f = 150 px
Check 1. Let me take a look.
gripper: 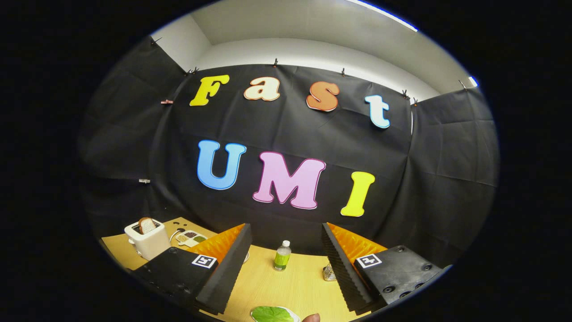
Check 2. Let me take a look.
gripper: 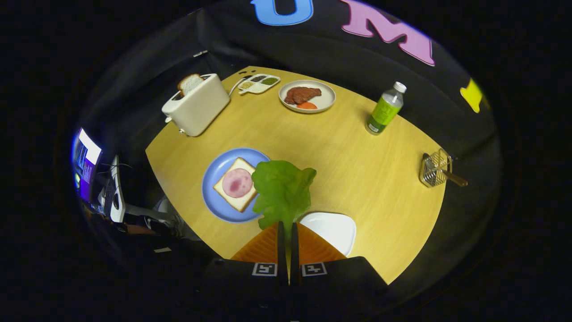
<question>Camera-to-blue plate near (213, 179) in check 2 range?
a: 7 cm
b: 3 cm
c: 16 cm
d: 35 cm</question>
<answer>d: 35 cm</answer>
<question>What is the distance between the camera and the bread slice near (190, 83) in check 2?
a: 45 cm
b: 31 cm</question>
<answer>b: 31 cm</answer>
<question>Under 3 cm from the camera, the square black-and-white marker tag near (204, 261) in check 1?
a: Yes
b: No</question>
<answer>b: No</answer>
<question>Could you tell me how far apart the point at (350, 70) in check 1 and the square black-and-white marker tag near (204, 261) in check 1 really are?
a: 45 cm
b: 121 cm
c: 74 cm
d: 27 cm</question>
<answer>b: 121 cm</answer>
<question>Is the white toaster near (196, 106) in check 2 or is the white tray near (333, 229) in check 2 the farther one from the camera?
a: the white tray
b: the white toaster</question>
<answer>b: the white toaster</answer>
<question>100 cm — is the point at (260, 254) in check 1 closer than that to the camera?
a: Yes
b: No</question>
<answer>a: Yes</answer>
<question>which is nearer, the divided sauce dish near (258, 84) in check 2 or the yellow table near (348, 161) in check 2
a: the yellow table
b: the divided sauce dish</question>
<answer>a: the yellow table</answer>
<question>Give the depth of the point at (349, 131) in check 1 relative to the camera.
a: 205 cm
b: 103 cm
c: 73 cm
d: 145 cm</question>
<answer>c: 73 cm</answer>
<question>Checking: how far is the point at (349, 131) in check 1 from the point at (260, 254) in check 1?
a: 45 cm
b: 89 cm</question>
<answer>b: 89 cm</answer>
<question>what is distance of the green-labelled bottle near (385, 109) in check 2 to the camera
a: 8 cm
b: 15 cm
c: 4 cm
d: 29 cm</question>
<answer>d: 29 cm</answer>
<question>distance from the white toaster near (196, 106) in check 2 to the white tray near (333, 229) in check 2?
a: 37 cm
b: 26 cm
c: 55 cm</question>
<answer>c: 55 cm</answer>
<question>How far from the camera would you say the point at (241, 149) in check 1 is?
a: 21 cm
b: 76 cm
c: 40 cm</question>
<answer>b: 76 cm</answer>
